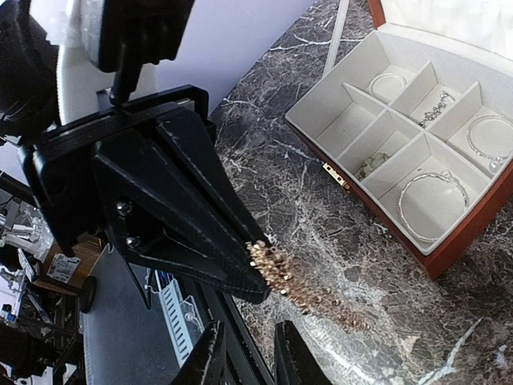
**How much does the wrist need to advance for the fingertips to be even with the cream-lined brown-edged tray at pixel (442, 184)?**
Still 127 mm.

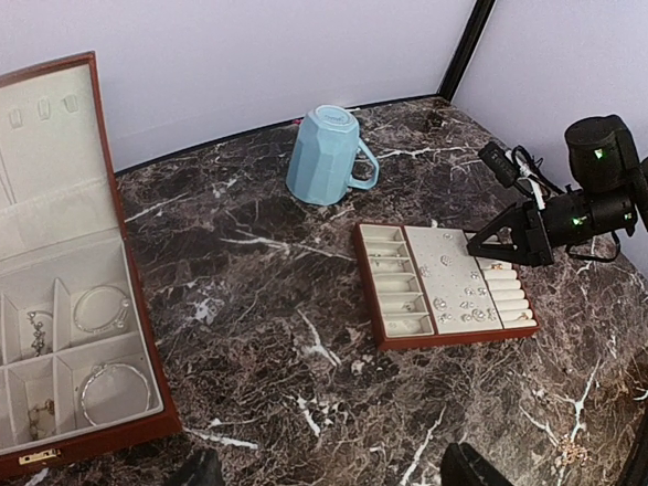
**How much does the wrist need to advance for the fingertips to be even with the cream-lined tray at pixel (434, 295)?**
Still 293 mm.

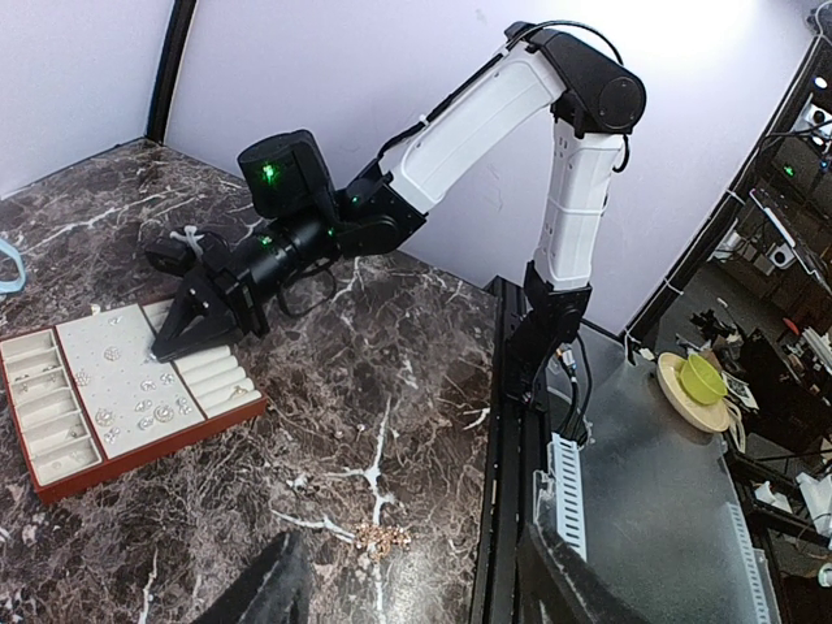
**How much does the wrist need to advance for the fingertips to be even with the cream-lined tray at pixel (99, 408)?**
Still 168 mm.

